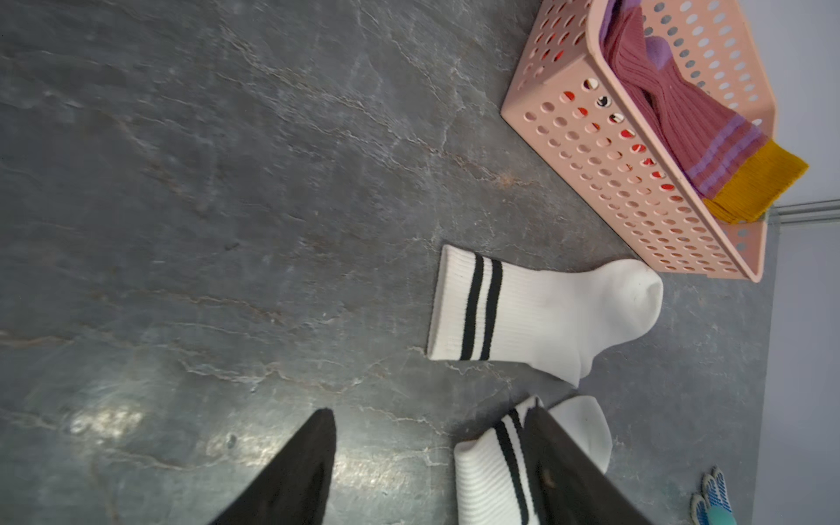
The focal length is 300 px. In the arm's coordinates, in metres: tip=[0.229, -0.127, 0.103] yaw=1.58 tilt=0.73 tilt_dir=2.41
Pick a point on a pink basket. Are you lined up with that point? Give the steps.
Pink basket: pixel (570, 108)
Going straight down, the gripper lands at: (343, 358)
Offset right in the image: about 0.132 m
Offset up in the image: about 0.149 m
Image right, in the arm's axes = (cos(yaw), sin(yaw)) = (cos(1.58), sin(1.58)) = (-0.009, 1.000)
Image up, in the arm's axes = (-sin(yaw), cos(yaw)) = (-1.000, -0.009)
Move = offset right * image right + offset up * image up = 0.132 * (-0.009, 1.000) + 0.149 * (-1.000, -0.009) = (-0.150, 0.131) m
Goal = tip + move = (0.229, -0.127) + (-0.150, 0.131) = (0.079, 0.004) m
Length of the move = sqrt((-0.150)^2 + 0.131^2) = 0.199 m
Lined up (within 0.02 m)? 0.199 >= 0.02, so no
